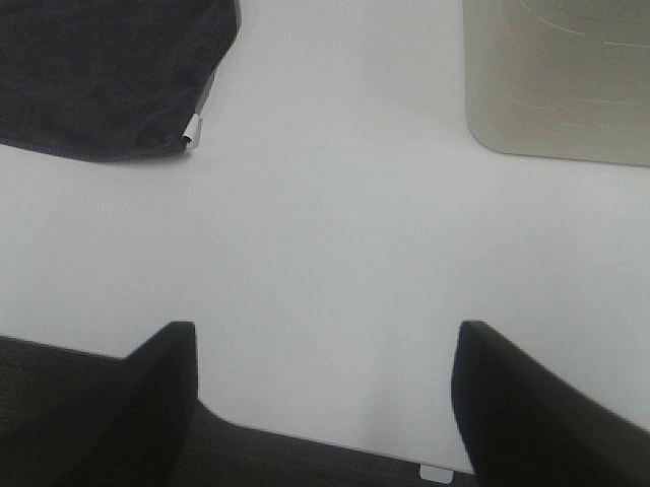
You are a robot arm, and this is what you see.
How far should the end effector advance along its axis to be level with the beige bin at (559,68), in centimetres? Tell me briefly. Looks like 21.3 cm.
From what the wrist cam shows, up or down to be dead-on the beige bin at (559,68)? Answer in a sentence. It's up.
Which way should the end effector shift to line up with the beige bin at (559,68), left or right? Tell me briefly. Easy: right.
